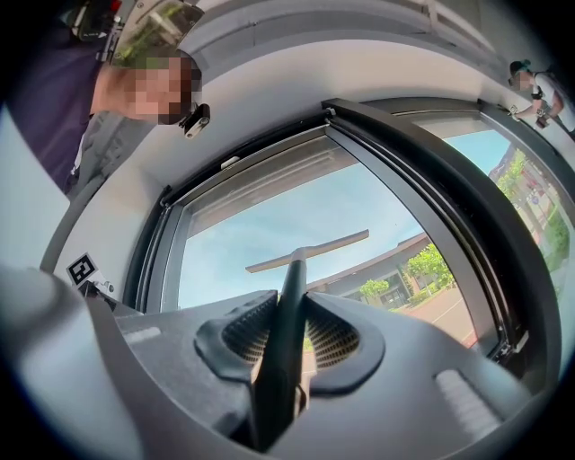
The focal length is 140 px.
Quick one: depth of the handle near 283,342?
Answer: Roughly 3in.
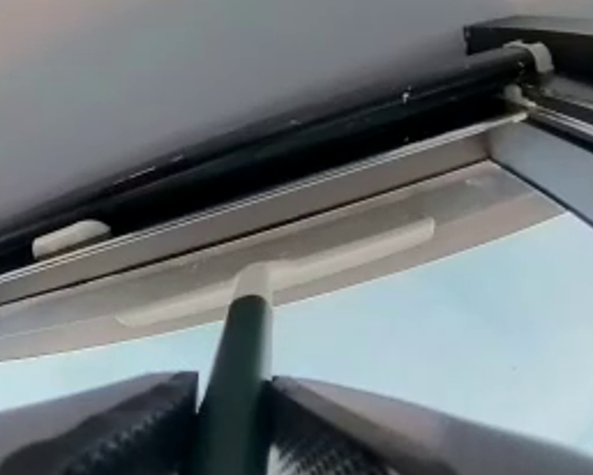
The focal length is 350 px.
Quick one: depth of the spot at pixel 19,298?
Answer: Roughly 14in.
